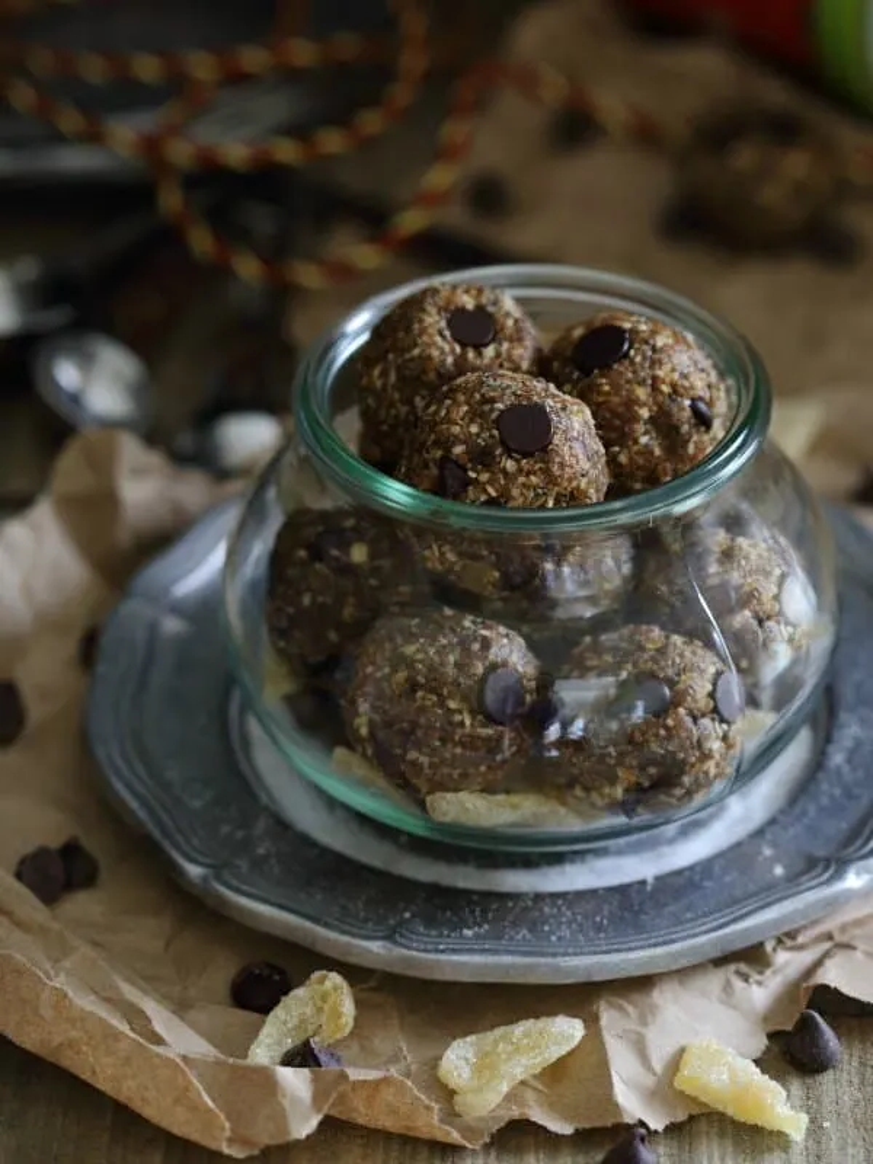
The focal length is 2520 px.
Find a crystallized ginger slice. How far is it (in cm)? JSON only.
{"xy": [504, 1059], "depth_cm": 44.0}
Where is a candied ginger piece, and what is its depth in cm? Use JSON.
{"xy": [498, 809], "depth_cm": 46.0}
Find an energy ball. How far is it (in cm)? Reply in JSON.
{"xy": [507, 444], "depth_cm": 44.3}
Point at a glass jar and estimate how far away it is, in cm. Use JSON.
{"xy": [531, 614], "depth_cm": 45.9}
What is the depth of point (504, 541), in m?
0.449
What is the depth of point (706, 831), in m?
0.480
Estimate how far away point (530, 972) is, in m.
0.449
